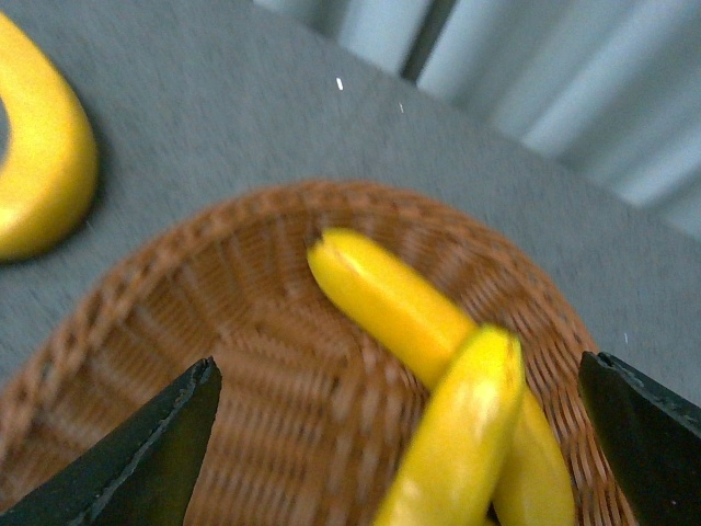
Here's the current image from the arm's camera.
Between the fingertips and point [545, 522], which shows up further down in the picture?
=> point [545, 522]
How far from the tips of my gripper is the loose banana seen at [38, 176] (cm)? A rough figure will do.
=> 21 cm
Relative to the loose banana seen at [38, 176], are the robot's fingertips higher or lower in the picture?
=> lower
